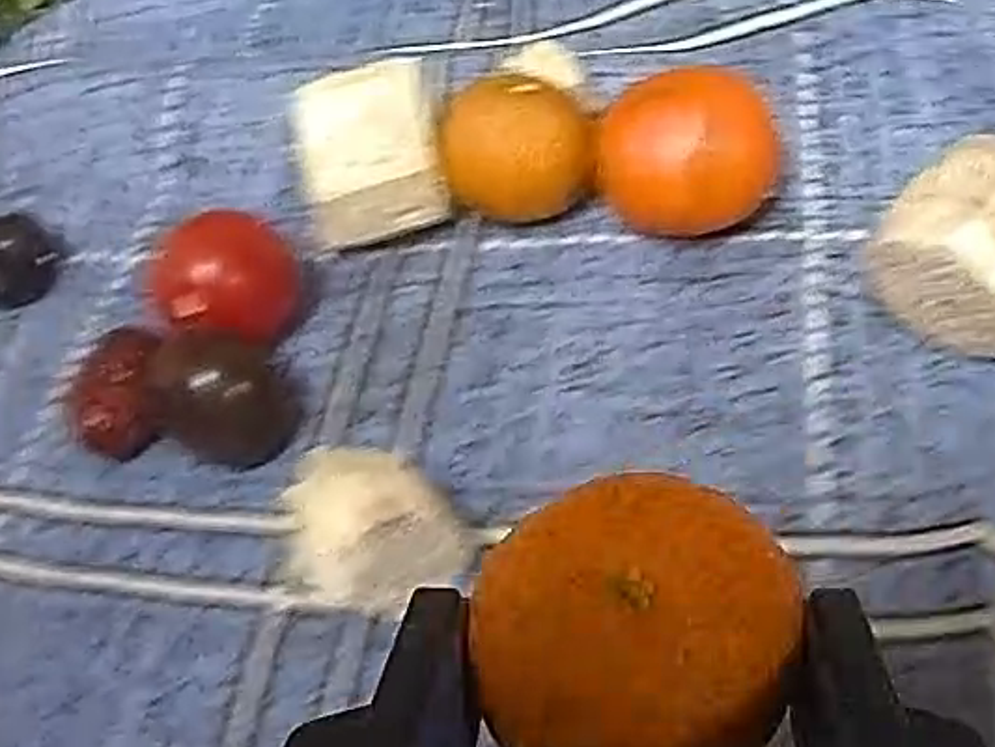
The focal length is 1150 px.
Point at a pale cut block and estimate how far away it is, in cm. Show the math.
Position in the image: (363, 159)
Edge pixels: (352, 67), (388, 243)
Size in pixels = √((388 − 352)² + (243 − 67)²) = 180 px
Physical size ≈ 3.6 cm
Distance = focal length × physical size / size in pixels = 1150 × 3.6 / 180 = 23.0 cm
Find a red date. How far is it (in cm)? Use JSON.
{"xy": [111, 391], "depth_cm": 20.3}
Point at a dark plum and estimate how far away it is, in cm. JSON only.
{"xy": [226, 396], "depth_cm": 19.1}
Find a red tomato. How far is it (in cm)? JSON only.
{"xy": [226, 275], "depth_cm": 20.7}
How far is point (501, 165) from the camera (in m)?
0.22
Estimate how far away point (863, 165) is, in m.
0.23
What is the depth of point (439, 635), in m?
0.10
